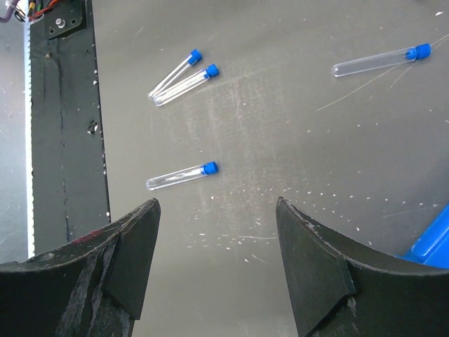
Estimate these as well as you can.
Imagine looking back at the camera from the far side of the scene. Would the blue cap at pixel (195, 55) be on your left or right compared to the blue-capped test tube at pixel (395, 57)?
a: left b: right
b
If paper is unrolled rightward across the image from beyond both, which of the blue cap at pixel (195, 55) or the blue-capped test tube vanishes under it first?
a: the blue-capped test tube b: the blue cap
b
